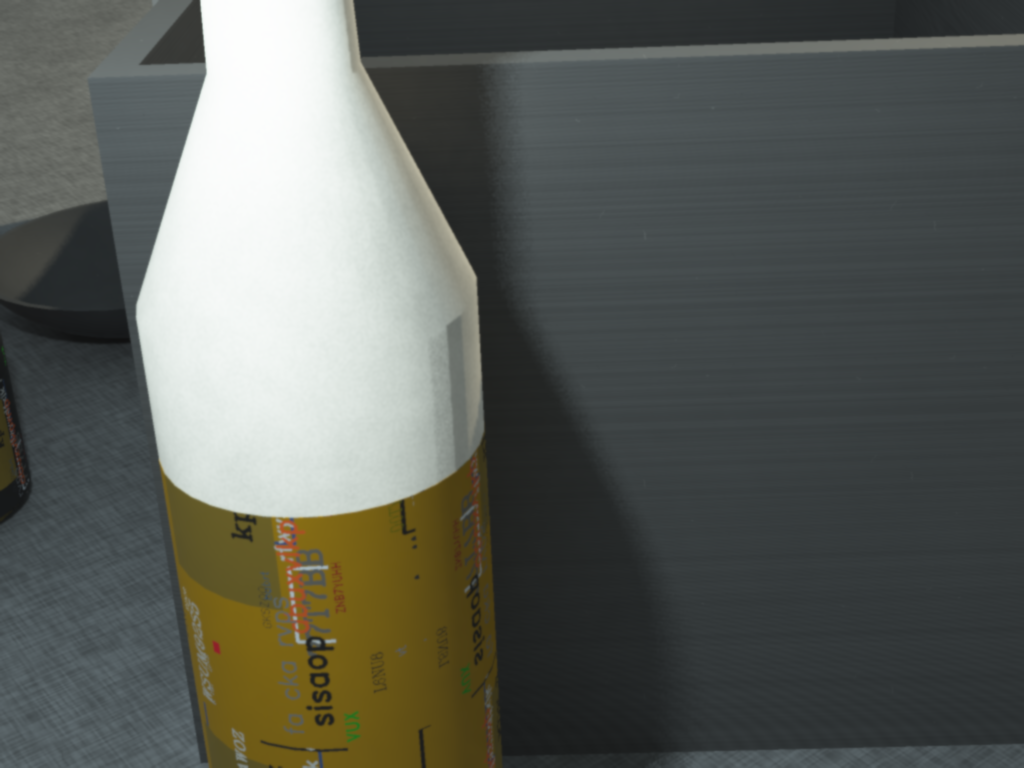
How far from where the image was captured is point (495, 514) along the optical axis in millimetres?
444

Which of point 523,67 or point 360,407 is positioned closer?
point 360,407

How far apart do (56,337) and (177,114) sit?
0.417 m

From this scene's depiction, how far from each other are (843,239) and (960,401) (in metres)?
0.060

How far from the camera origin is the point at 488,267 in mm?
409

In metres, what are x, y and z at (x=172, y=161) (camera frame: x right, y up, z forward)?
(-0.087, 0.057, 0.397)

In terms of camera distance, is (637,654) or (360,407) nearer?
(360,407)

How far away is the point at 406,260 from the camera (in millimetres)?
322

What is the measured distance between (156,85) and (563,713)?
22.4cm

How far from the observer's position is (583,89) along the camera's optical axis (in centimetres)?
38.7

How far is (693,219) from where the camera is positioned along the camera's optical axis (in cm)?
40.2

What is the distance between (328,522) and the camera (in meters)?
0.330

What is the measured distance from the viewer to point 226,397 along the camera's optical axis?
1.047ft

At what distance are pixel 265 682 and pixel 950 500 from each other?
0.671 ft

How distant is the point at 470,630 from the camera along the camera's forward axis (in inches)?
14.40

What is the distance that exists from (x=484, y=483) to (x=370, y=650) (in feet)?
0.155

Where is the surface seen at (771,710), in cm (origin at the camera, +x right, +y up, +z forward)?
(8.0, -10.0, 47.5)

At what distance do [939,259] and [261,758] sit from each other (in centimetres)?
21.4

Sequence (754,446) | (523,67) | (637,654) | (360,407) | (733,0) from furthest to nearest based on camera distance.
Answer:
(733,0) → (637,654) → (754,446) → (523,67) → (360,407)

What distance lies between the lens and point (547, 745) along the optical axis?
482 millimetres

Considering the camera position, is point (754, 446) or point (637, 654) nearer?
point (754, 446)

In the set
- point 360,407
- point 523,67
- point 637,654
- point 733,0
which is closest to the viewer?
point 360,407

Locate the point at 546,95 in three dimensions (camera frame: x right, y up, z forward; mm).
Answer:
(9, 72, 388)
